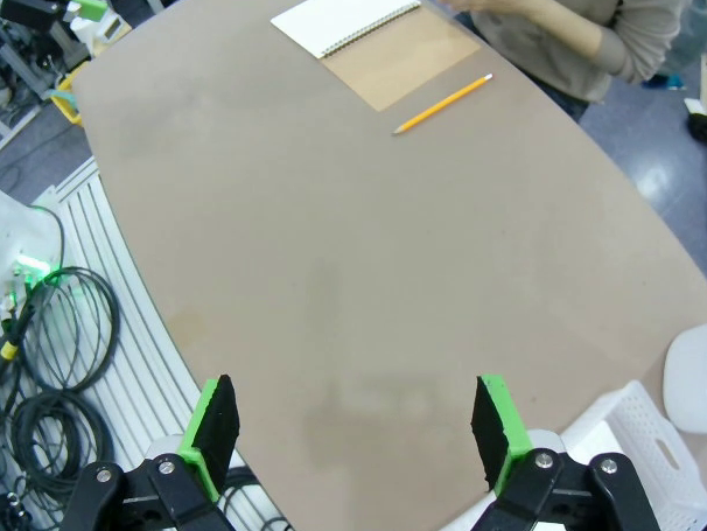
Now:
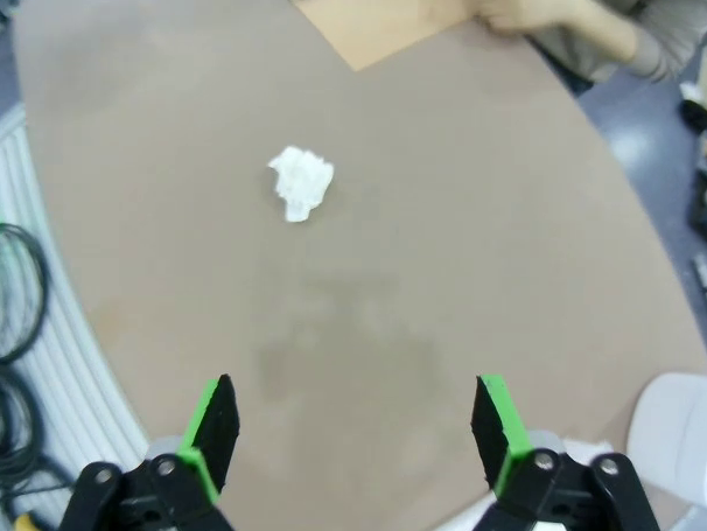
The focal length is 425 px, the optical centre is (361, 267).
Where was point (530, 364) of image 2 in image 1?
[558, 331]
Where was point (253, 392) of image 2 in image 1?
[316, 374]
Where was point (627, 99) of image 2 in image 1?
[636, 125]
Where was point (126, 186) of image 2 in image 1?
[197, 215]
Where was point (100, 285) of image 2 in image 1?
[177, 296]
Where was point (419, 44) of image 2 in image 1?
[428, 84]
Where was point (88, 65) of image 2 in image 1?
[153, 123]
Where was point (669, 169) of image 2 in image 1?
[686, 184]
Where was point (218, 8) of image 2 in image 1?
[261, 72]
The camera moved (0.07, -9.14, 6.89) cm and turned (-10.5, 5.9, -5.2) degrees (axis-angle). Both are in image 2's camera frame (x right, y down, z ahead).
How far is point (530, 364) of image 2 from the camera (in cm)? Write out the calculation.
Match in image 1: (558, 331)
Lens distortion: too large to triangulate
Depth by eye ≈ 39.7 cm
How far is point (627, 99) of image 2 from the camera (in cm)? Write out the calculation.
Match in image 1: (636, 125)
Lens distortion: too large to triangulate
Depth by eye ≈ 144.2 cm
